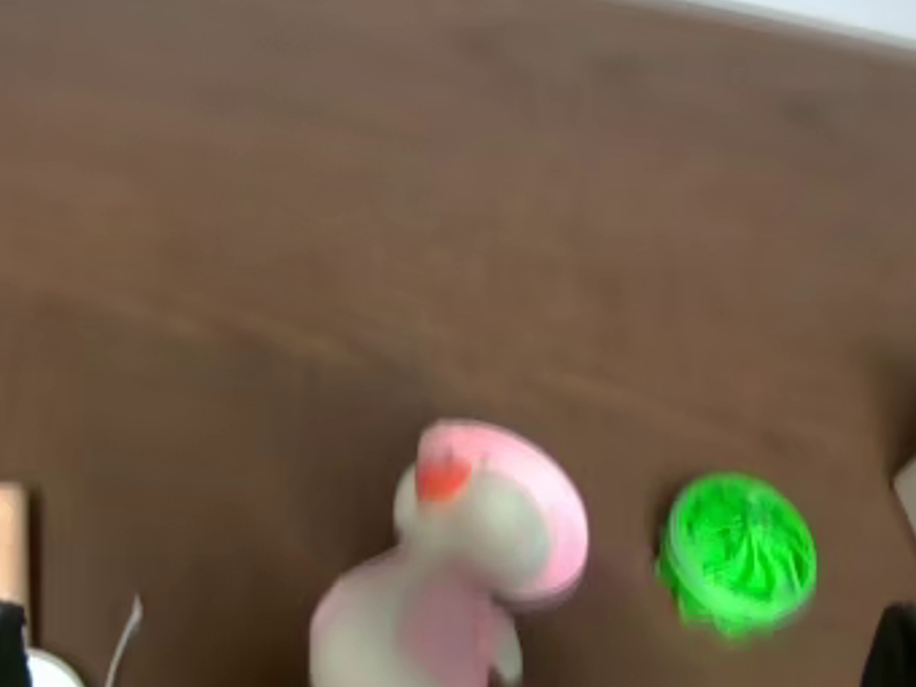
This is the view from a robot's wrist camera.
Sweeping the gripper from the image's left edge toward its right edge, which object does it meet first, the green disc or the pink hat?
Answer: the pink hat
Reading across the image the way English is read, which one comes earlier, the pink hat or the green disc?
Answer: the pink hat
